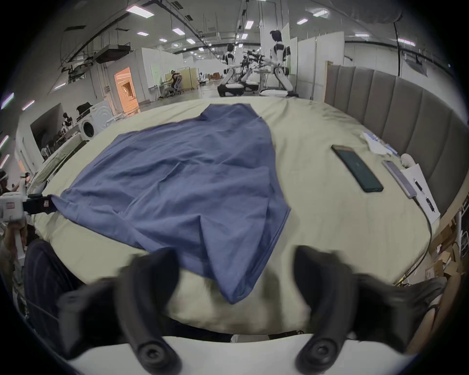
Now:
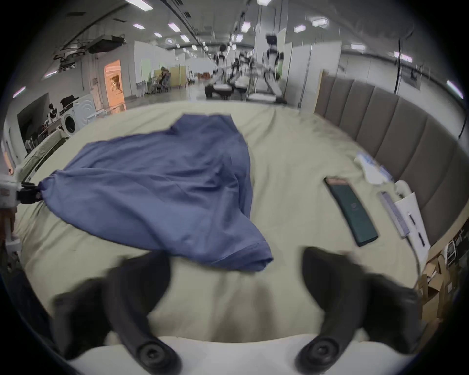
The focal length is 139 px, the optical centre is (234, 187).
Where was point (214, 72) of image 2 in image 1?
[225, 71]
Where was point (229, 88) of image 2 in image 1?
[241, 86]
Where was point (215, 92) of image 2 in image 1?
[228, 92]
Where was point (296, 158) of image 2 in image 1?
[307, 133]
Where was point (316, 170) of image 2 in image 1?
[325, 141]
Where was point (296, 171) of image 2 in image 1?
[308, 141]
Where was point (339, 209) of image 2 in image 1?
[345, 165]
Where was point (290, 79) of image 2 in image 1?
[300, 73]
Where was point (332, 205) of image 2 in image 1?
[339, 162]
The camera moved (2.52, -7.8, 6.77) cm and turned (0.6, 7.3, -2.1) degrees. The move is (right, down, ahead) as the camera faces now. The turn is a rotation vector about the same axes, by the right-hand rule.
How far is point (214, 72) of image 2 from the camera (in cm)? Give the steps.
Same point in image 1: (225, 71)
Lens distortion: too large to triangulate
Estimated depth ≈ 285.6 cm
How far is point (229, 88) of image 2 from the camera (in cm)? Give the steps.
Same point in image 1: (241, 86)
Lens distortion: too large to triangulate
Estimated depth ≈ 308.5 cm
